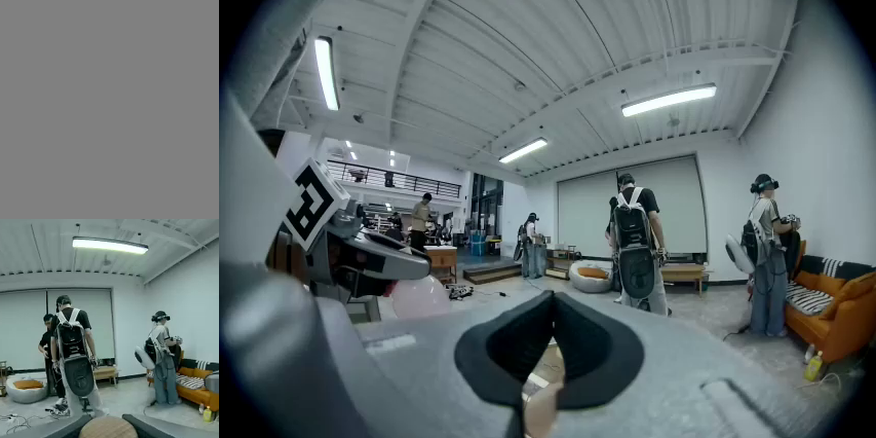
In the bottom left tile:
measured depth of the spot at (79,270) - 3.57m
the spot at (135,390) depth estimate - 2.91m
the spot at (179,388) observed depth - 2.05m
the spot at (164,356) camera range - 2.05m
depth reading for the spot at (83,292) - 3.92m
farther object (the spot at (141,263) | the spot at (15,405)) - the spot at (141,263)
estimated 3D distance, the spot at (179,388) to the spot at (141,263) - 3.03m
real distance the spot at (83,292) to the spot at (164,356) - 2.86m
